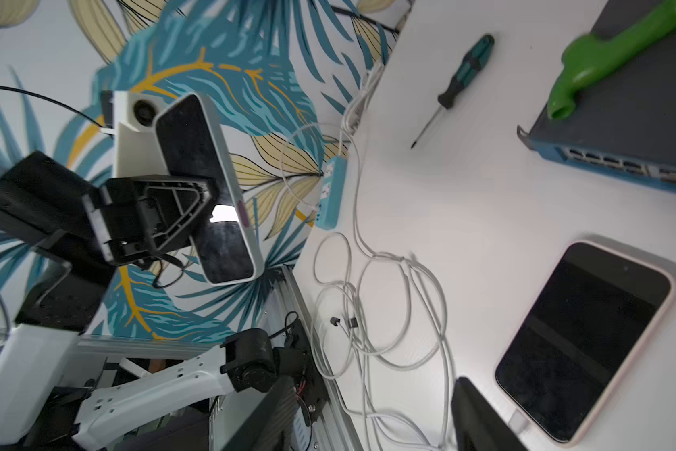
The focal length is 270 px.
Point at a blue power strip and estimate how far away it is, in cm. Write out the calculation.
Location: (328, 213)
Edges: (325, 229), (337, 156)
Size in the image = sqrt((337 - 325)**2 + (229 - 156)**2) = 74 px
Real size ~ 16.4 cm
Depth = focal length * real size / size in the image = 270 * 16.4 / 74 = 59.8 cm
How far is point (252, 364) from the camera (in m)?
0.451
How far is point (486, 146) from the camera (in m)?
0.355
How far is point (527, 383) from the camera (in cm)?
24.4
